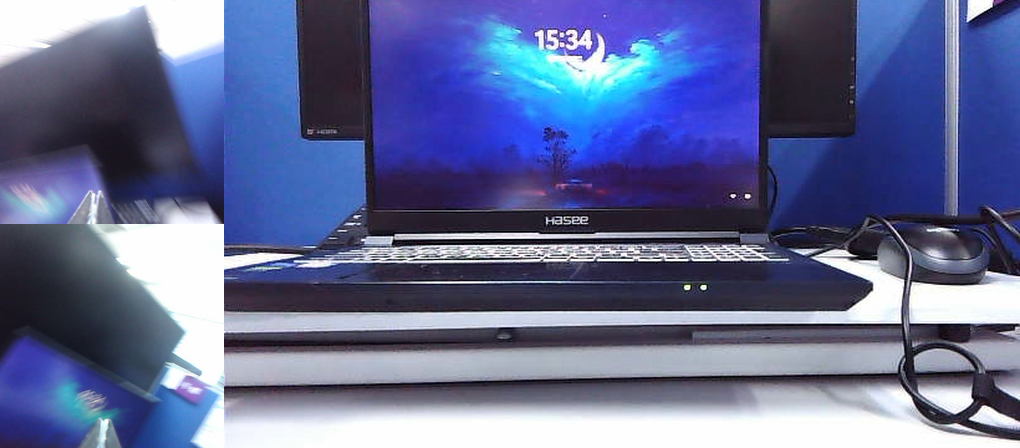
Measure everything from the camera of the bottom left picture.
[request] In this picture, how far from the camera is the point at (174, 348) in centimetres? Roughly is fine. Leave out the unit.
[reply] 71
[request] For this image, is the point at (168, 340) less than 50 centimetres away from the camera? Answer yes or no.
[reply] No
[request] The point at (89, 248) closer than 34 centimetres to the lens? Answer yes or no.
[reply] No
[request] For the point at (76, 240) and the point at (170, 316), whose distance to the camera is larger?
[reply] point at (170, 316)
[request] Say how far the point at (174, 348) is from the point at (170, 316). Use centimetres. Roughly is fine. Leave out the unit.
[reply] 12
